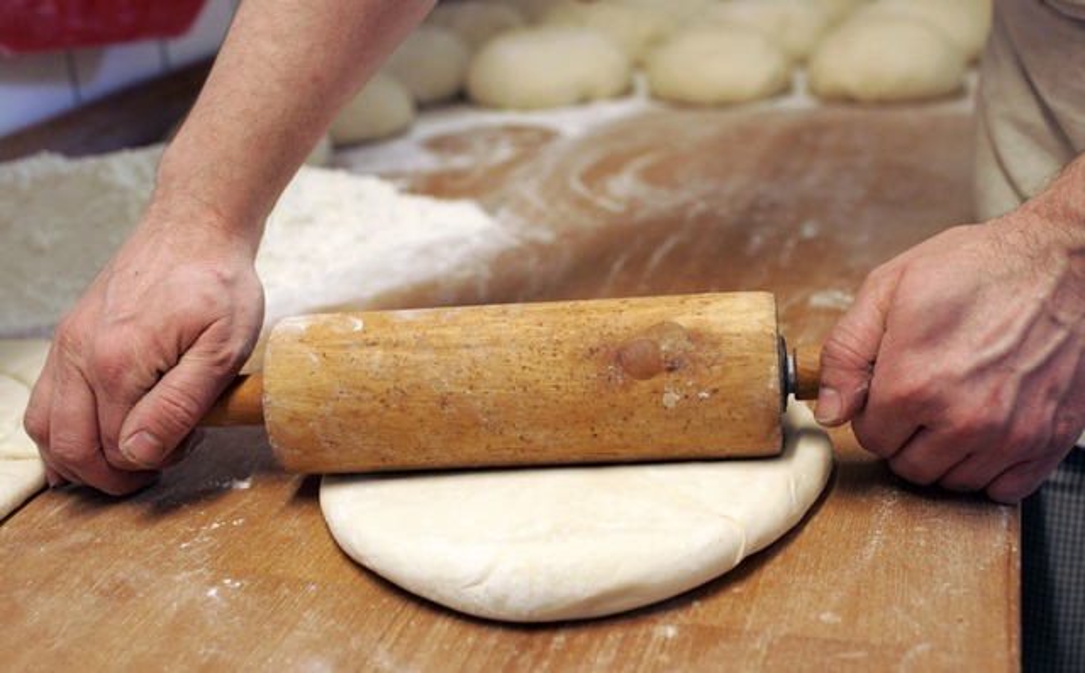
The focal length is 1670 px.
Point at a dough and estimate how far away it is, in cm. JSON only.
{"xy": [575, 529], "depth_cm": 83.7}
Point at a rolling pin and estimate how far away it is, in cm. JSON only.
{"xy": [523, 383], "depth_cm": 86.9}
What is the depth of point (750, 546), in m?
0.835
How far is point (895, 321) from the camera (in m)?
0.854
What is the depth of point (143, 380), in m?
0.909
